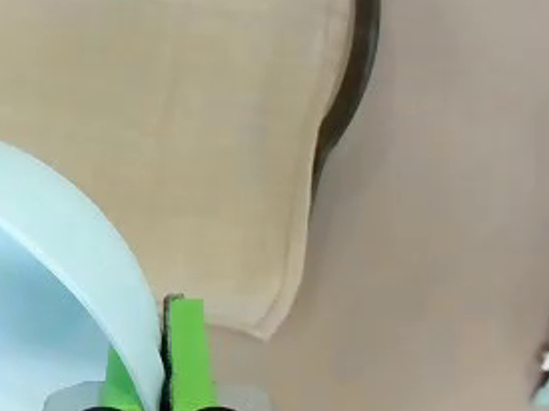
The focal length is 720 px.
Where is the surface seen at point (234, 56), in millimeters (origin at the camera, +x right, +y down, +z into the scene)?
(-20, -76, 368)

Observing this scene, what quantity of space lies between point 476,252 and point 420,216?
0.140 feet

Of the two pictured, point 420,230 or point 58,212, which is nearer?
point 58,212

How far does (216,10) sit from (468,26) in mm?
134

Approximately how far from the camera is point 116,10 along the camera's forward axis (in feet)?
1.175

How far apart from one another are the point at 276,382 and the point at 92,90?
209mm

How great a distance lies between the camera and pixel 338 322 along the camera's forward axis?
1.407 feet

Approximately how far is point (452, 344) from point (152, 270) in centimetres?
18.8

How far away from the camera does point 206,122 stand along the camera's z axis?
379 millimetres

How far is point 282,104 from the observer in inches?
14.80

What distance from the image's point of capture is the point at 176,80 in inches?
14.61

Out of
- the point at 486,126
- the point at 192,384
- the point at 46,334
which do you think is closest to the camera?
the point at 192,384

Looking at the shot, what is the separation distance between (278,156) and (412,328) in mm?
138

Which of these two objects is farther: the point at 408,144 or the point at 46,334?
the point at 408,144

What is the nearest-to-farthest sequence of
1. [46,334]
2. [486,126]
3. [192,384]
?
[192,384] → [46,334] → [486,126]

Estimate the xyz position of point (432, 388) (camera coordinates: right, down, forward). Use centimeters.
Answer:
(10.2, 11.6, 44.7)

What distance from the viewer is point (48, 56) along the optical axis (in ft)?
1.199

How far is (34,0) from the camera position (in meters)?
0.355

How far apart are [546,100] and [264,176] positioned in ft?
0.535

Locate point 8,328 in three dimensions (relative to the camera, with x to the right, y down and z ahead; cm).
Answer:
(-6.4, 3.1, 16.9)

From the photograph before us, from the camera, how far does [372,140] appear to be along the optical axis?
1.281 feet

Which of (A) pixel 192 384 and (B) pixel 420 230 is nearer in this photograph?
(A) pixel 192 384

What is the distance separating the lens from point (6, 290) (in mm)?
163
